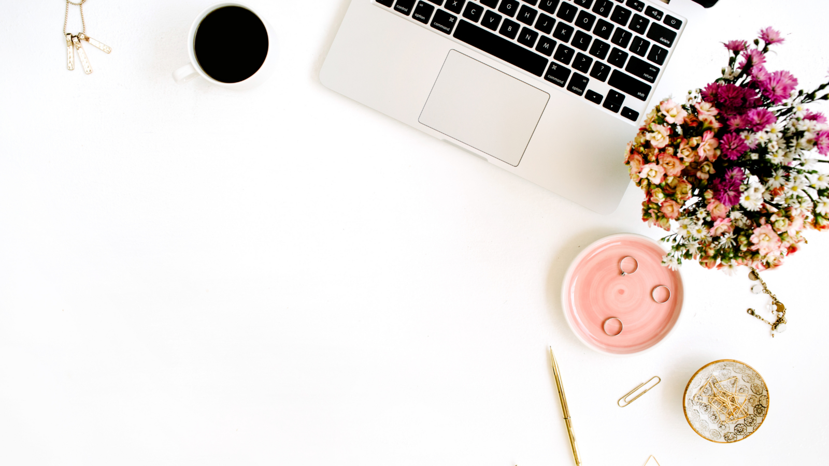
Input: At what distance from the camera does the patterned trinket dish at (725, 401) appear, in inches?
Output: 21.0 in.
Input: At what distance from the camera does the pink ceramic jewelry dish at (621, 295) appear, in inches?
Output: 20.7 in.
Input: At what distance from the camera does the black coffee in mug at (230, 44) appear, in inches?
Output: 19.4 in.
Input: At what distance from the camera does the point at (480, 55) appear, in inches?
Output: 19.7 in.
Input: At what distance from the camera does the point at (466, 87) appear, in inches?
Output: 19.9 in.
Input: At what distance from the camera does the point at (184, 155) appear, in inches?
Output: 21.4 in.
